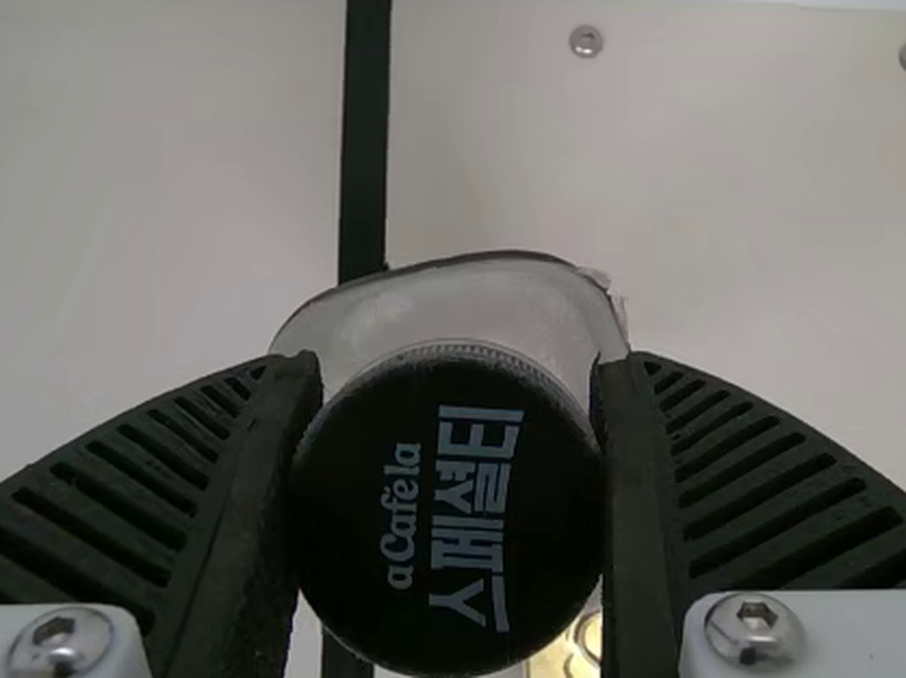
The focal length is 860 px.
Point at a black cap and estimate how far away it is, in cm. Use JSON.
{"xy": [443, 533], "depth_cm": 9.3}
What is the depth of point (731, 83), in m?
0.348
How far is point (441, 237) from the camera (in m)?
0.336
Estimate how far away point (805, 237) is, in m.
0.345
